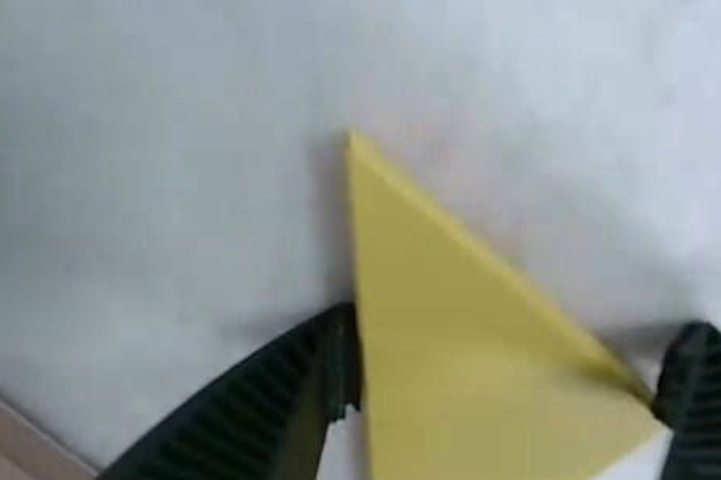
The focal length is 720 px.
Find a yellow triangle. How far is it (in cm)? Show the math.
Pixel: (498, 406)
Edge pixels: (364, 368), (606, 349)
Size in the image = √((606 − 364)² + (368 − 349)²) = 243 px
Actual size ≈ 3.9 cm
Distance from the camera = focal length × actual size / size in the image = 720 × 3.9 / 243 = 11.6 cm
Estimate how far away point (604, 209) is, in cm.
11.0
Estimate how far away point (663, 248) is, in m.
0.112
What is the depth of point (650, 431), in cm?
12.0
